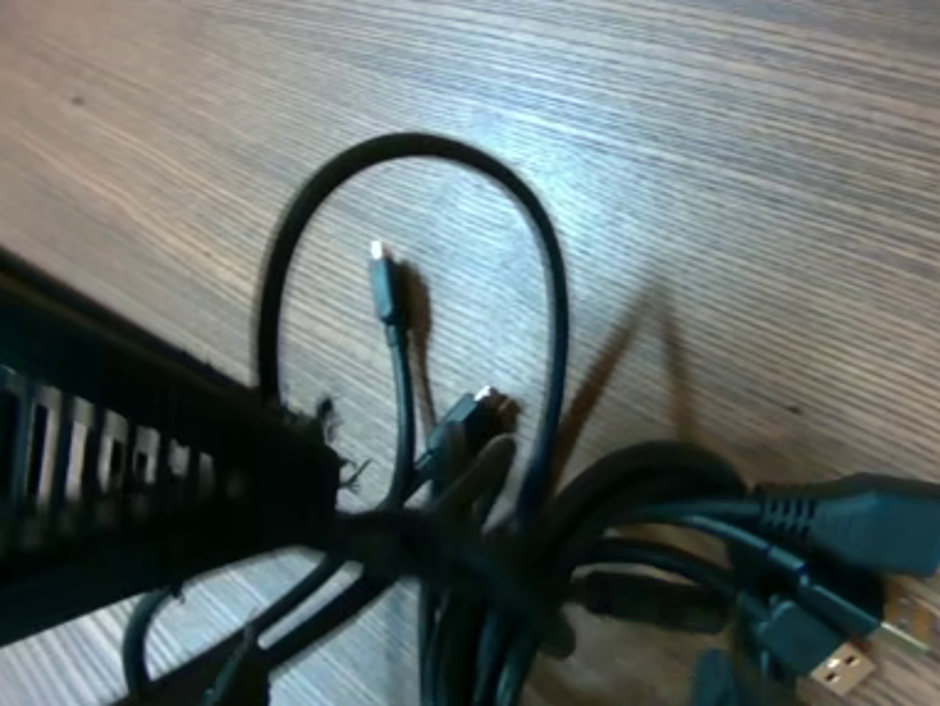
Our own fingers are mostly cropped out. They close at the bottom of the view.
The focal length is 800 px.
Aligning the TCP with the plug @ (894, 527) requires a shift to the right.
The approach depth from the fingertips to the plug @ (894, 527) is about 2.9 in.
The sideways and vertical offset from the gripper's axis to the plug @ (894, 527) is 3.4 in right and 1.0 in down.
